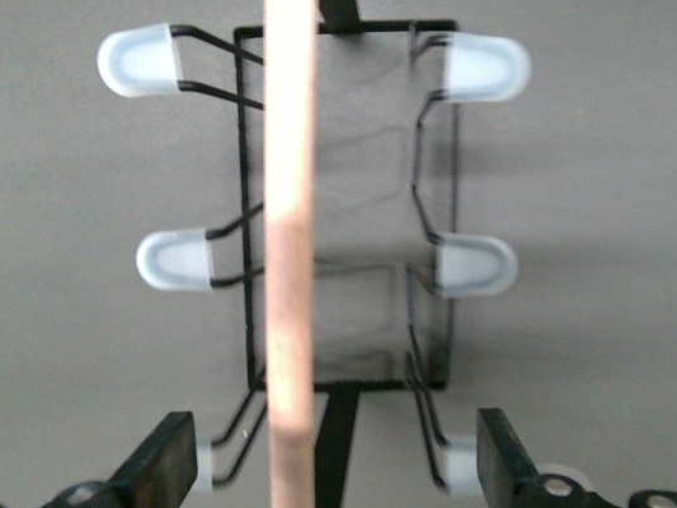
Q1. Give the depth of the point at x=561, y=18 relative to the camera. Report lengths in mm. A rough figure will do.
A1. 278 mm

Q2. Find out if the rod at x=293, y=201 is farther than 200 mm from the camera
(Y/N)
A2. N

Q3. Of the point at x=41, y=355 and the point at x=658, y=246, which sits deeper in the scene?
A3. the point at x=41, y=355

